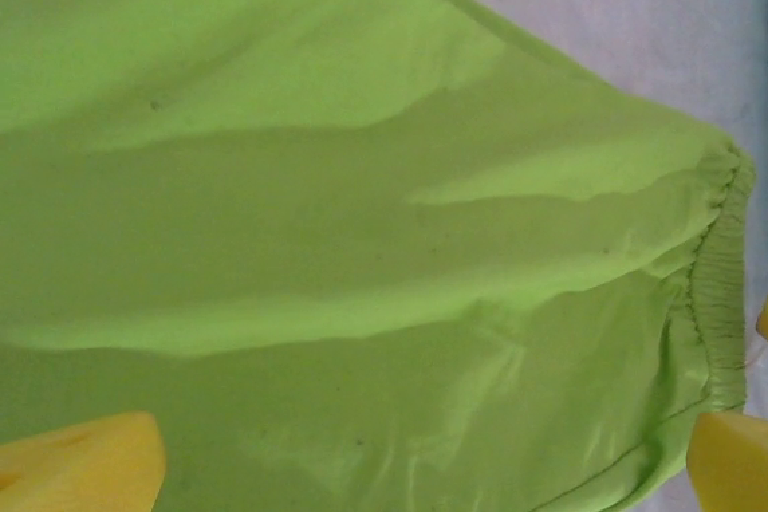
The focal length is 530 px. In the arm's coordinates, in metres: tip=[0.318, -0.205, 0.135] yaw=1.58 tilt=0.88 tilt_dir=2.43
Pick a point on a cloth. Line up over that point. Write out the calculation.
Cloth: at (409, 275)
Going straight down, the gripper lands at: (224, 389)
Error right in the picture ≈ 0.060 m
Error up in the picture ≈ 0.040 m
Picture right, in the arm's axes = (cos(yaw), sin(yaw)) = (cos(1.58), sin(1.58)) = (-0.009, 1.000)
Picture up, in the arm's axes = (-sin(yaw), cos(yaw)) = (-1.000, -0.009)
Move = error right × picture right + error up × picture up = 0.060 × (-0.009, 1.000) + 0.040 × (-1.000, -0.009) = (-0.041, 0.060) m
Target = tip + move = (0.318, -0.205) + (-0.041, 0.060) = (0.277, -0.145) m
Distance to move = √((-0.041)² + 0.060²) = 0.073 m
Already lined up (within 0.02 m)? 0.073 ≥ 0.02, so no
